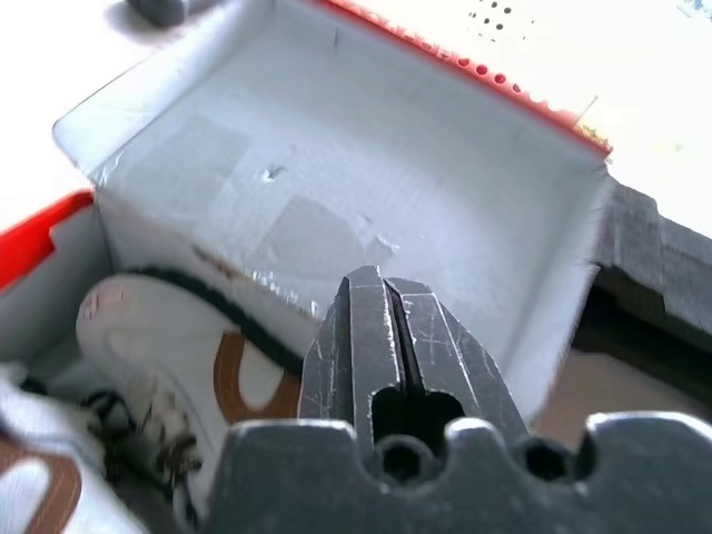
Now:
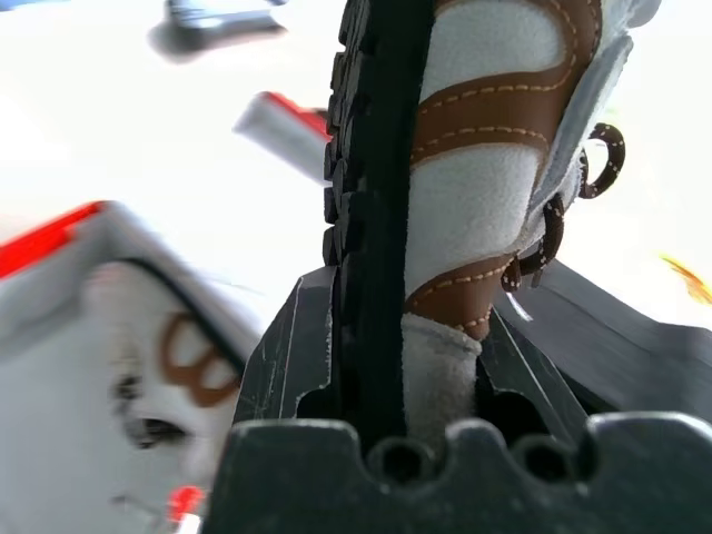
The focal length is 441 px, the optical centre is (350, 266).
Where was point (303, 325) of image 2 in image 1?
on the gripper
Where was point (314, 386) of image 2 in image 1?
on the gripper
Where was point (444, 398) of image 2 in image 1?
moved
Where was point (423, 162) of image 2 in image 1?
moved
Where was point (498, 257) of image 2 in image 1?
moved
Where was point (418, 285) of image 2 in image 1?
moved
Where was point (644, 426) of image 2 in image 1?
on the gripper
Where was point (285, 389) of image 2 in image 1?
on the gripper
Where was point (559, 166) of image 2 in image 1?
moved
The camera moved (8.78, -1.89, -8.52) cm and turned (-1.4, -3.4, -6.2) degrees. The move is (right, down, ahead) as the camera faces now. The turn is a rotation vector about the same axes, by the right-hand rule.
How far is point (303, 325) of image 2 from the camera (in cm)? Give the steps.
Match in image 1: it moves with the camera, so can't triangulate
Depth ~ 7.2 cm
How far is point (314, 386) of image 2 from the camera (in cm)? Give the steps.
Match in image 1: it moves with the camera, so can't triangulate
Depth ~ 6.1 cm
